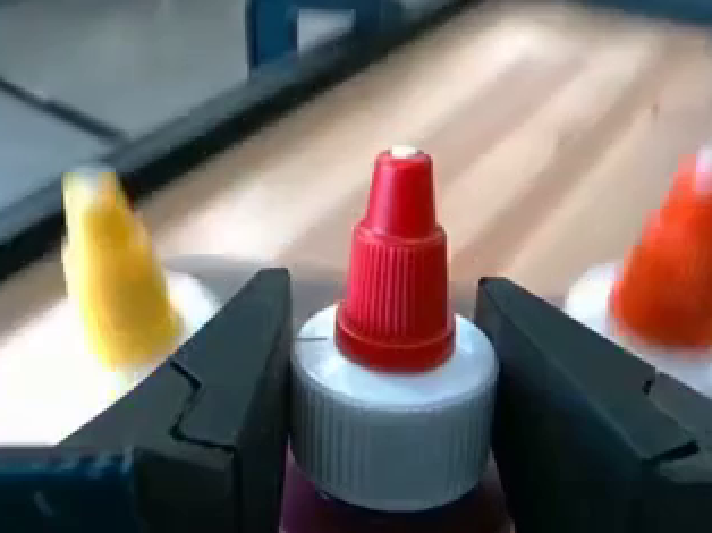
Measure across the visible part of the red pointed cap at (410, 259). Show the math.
Actual size ≈ 1.1 cm
Edge pixels: (352, 259), (445, 259)
Size in the image = 445 - 352 = 93 px
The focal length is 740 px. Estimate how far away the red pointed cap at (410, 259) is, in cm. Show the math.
Depth = focal length · actual size / size in the image = 740 · 1.1 / 93 = 8.8 cm
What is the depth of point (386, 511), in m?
0.090
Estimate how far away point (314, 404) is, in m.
0.086
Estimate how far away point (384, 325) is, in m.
0.086
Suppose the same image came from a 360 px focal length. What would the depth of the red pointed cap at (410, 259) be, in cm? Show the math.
Depth = focal length · actual size / size in the image = 360 · 1.1 / 93 = 4.3 cm
